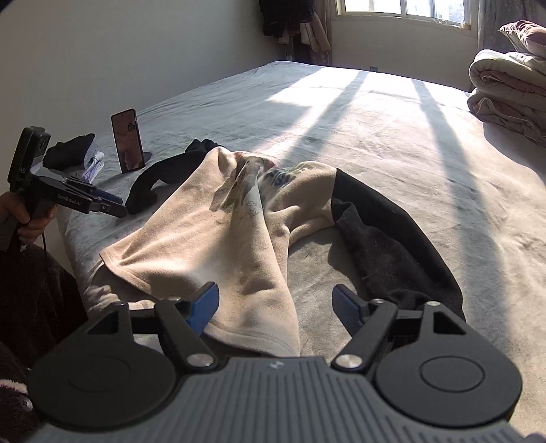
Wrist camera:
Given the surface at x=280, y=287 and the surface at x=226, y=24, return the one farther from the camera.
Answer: surface at x=226, y=24
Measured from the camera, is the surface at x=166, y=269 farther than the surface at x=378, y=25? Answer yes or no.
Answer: No
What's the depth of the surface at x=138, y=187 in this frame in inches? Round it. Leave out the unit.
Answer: 17
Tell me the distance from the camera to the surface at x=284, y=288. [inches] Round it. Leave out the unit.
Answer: 9
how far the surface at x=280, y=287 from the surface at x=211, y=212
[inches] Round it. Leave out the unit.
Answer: 7
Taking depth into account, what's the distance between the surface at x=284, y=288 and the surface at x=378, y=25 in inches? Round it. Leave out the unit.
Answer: 104
